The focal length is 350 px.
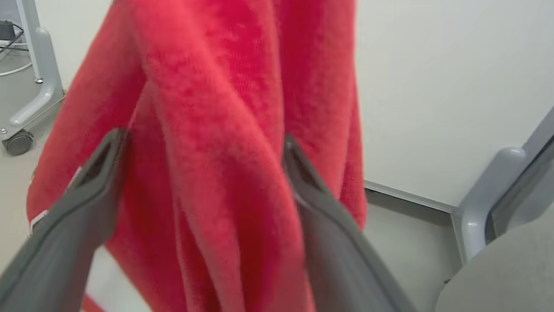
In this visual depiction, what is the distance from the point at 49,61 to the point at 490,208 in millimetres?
958

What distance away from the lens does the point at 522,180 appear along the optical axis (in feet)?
2.237

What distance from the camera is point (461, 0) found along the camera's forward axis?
0.510 meters

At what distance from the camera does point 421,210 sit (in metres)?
0.837

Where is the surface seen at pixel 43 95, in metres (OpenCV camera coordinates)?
(-0.559, -0.143, 0.746)

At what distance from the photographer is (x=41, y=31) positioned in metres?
0.672

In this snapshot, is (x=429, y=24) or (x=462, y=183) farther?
(x=462, y=183)

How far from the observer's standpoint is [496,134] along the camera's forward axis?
2.075 ft

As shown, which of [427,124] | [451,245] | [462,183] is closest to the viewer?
[427,124]

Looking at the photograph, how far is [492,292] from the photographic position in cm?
42.8

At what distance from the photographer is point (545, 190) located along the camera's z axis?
0.676m

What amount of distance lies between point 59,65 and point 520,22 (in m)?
0.859

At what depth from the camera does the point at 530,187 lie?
2.229 feet

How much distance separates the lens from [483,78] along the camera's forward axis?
57.6 centimetres

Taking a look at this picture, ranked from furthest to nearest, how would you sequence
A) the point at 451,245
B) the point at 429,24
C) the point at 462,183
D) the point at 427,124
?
the point at 451,245 > the point at 462,183 > the point at 427,124 > the point at 429,24

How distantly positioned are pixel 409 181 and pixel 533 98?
0.783 ft

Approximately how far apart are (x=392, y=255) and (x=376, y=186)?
0.131m

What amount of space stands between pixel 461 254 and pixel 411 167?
170mm

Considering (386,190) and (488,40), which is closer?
(488,40)

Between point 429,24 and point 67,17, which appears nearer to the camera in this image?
point 429,24

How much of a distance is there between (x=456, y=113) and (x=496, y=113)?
5.4 cm

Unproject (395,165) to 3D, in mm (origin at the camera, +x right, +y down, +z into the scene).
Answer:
(215, 16, 714)

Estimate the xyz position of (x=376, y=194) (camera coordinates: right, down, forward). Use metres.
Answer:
(0.209, 0.081, 0.830)
